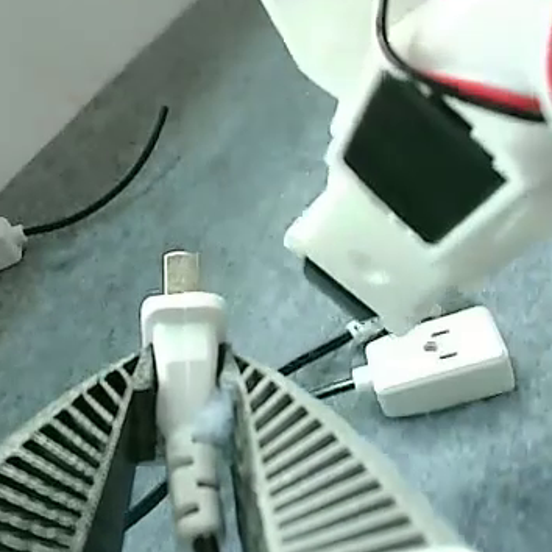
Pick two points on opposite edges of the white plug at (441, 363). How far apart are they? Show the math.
True span ≈ 5.6 cm
Opposite edges: (358, 387), (505, 345)
Apparent span = √((505 − 358)² + (387 − 345)²) = 153 px
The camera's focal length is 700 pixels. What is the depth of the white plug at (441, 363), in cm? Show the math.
Distance = focal length × true span / apparent span = 700 × 5.6 / 153 = 25.6 cm
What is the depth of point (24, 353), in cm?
37.7
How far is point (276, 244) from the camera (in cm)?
36.8
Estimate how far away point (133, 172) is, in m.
0.446
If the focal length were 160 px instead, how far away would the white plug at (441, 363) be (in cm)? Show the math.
Distance = focal length × true span / apparent span = 160 × 5.6 / 153 = 5.9 cm
